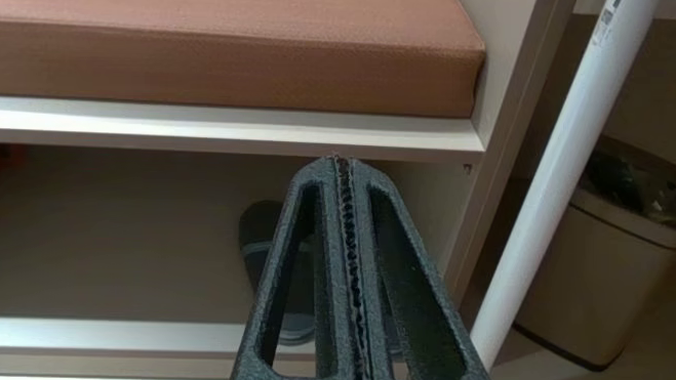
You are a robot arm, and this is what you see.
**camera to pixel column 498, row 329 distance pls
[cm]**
75.3 centimetres.

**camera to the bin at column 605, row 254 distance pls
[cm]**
89.5 centimetres.

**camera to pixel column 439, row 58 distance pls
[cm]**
68.4 centimetres.

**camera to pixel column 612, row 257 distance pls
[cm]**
89.1 centimetres.

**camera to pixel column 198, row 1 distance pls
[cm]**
67.7 centimetres.

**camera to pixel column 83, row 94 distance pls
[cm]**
66.0 centimetres.

